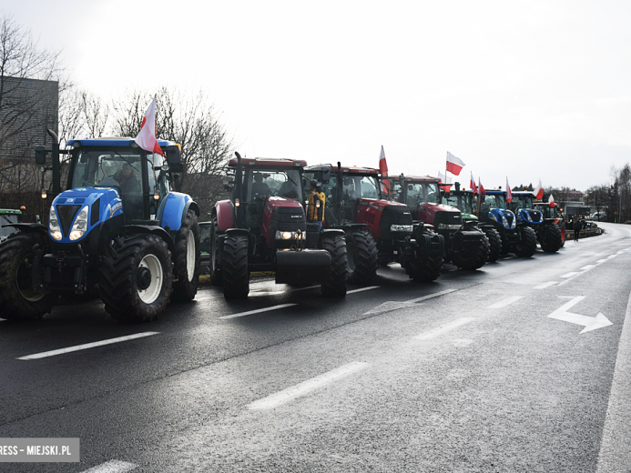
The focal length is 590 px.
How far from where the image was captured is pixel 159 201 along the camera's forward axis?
10.3m

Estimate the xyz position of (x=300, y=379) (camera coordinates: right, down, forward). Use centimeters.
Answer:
(-15, 135, 559)

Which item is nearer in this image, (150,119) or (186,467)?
(186,467)

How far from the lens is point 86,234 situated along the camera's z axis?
7.96 metres

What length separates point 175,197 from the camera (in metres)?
10.7

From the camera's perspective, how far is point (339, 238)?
11.3m

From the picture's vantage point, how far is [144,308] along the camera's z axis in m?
8.11

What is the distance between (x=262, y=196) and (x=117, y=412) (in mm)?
7949

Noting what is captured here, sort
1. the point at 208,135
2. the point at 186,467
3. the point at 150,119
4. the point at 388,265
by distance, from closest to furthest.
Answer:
the point at 186,467 → the point at 150,119 → the point at 388,265 → the point at 208,135

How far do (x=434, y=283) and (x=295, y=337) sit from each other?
25.2 ft

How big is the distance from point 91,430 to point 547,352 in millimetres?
5203

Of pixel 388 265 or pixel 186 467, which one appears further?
pixel 388 265

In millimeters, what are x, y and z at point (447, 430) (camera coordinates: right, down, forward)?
(964, 1419, 4338)

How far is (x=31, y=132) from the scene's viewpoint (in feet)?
85.9

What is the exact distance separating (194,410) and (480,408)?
231 cm

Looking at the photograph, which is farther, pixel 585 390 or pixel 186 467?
pixel 585 390

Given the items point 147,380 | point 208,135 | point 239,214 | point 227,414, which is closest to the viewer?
point 227,414

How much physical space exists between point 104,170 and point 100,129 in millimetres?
23166

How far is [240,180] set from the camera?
12.2 m

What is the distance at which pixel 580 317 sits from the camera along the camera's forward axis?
9799 millimetres

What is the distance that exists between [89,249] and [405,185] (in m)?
12.5

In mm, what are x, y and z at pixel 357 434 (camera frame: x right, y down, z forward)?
(297, 1404, 4212)

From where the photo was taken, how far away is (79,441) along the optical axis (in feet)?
13.0
